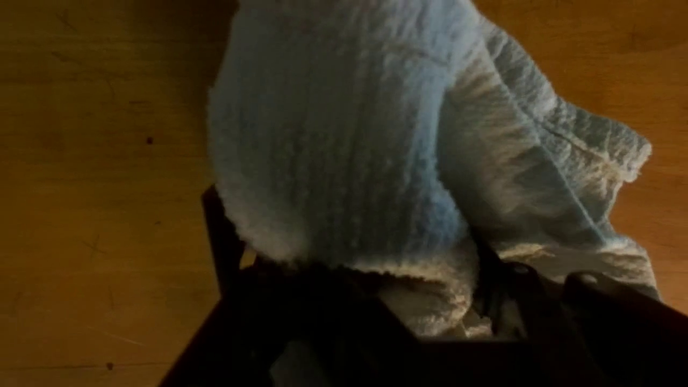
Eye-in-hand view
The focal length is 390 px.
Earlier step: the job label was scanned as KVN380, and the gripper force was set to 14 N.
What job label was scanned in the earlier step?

KVN380

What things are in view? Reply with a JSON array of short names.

["pale cloth", "wooden surface", "dark gripper"]

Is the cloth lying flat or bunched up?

Bunched up

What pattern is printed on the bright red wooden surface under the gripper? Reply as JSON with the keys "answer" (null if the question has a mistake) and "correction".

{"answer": null, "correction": "The wooden surface is not bright red; it is yellowish brown, with no printed pattern to be seen."}

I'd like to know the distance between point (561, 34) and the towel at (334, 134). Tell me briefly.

Approximately 22.1 cm.

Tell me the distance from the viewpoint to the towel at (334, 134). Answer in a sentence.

The camera is 11.7 cm from the towel at (334, 134).

